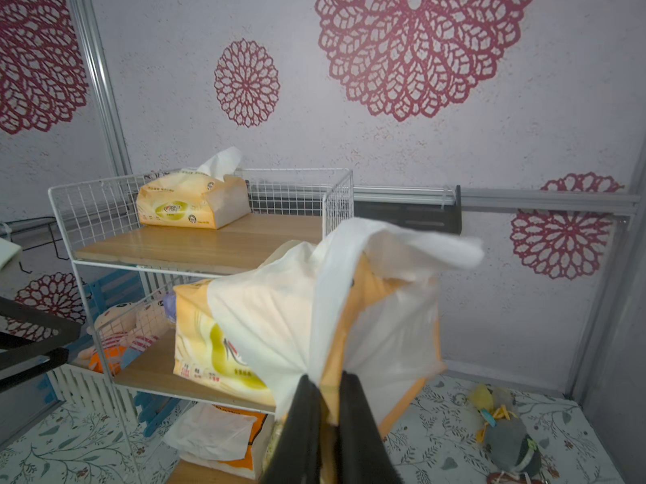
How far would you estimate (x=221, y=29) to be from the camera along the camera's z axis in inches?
23.69

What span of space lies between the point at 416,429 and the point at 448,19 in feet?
2.407

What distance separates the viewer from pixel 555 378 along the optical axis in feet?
2.077

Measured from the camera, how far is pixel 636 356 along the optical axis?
1.586 feet

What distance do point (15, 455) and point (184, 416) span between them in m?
0.357

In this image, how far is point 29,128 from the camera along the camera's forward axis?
0.616 metres

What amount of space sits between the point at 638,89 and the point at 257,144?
72.6 cm

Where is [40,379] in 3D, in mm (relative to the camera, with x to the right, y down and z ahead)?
(-631, 287, 624)

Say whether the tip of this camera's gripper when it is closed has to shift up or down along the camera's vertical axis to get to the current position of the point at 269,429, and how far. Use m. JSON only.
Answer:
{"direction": "down", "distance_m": 0.263}

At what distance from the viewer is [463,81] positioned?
50.4 centimetres

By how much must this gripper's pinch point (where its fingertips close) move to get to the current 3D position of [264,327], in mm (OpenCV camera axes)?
(-24, -20, 5)

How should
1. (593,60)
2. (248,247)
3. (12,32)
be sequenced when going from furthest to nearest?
(12,32) > (593,60) > (248,247)

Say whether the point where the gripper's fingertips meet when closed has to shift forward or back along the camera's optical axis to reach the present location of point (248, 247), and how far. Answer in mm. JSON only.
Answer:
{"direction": "forward", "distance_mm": 219}

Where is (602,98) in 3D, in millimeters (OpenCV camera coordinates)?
(484, -232, 453)

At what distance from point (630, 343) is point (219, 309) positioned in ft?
2.436

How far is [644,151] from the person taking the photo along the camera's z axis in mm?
456

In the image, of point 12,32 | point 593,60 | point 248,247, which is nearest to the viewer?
point 248,247

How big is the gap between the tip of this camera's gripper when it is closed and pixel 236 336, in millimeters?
41

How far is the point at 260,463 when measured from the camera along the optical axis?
1.524 ft

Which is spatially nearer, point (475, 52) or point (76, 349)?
point (475, 52)

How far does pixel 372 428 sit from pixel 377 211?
0.538 m

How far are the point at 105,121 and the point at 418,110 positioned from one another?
82.0cm

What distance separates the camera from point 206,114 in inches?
26.82

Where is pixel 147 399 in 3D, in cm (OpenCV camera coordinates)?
(-35.5, 29.6, 56.0)

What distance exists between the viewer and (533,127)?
1.628ft

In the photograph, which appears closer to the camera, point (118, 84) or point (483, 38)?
point (483, 38)

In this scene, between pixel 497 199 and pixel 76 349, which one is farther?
pixel 76 349
